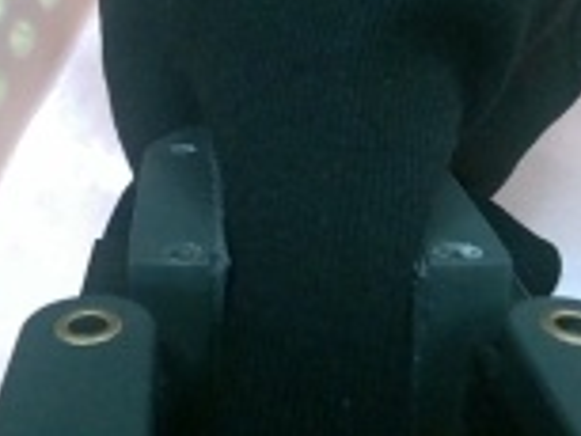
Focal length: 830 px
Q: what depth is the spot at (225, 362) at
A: Approx. 0.077 m
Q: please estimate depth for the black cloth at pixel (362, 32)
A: Approx. 0.082 m
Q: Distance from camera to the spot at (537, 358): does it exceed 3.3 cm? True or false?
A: True
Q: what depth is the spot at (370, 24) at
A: Approx. 0.082 m
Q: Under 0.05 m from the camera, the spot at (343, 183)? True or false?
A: False
